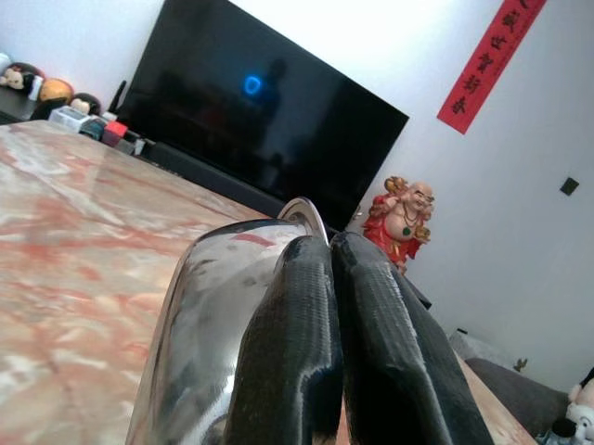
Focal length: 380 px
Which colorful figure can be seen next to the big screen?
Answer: A laughing, round-bellied figure in red and gold is next to the screen.
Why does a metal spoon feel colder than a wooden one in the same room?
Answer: Metal conducts heat away from your hand faster than wood does.
Which object, pixel 31,327 or pixel 67,115, has more distance to the camera?
Answer: pixel 67,115
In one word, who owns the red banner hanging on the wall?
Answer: Unknown
Could you check which is nearer to the camera, pixel 137,337 or the curved steel at 200,343?
Answer: curved steel at 200,343
How far into the scene is pixel 15,324, counting from the camera, in millimeters? Digits only.
Answer: 279
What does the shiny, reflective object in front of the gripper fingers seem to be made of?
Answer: It seems to be made of polished metal.
